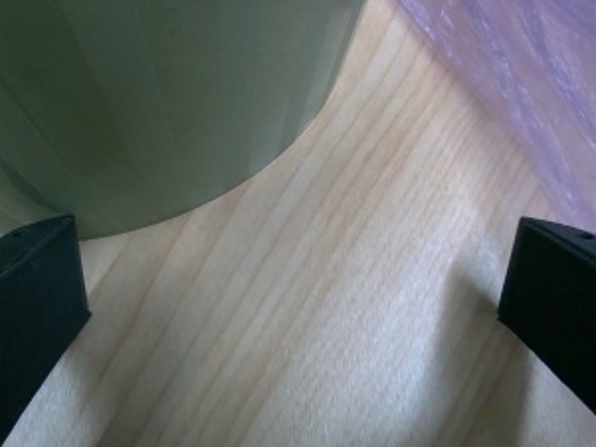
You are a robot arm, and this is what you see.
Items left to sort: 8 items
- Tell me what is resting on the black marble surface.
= The surface isn't black marble but pale with a wood grain, and a greenish curved object and some purple translucent plastic are on it.
- Would the bag at pixel (571, 80) be more than 76 mm from the camera in this shot?
= Yes.
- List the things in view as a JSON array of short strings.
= ["greenish-grey curved object", "purple translucent plastic", "wood-grain surface", "two black gripper jaws"]
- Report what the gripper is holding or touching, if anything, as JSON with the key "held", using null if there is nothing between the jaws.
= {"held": null}
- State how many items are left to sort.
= 8 items
